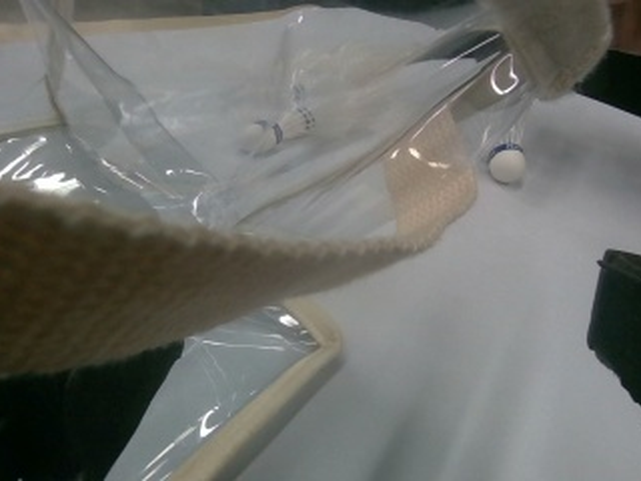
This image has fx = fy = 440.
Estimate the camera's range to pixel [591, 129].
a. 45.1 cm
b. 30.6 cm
a
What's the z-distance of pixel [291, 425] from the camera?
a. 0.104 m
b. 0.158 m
b
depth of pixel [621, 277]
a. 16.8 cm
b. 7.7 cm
b
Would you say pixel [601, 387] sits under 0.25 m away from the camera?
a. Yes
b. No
a
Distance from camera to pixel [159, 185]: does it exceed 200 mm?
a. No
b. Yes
b
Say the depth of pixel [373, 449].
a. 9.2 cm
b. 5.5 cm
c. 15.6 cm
c
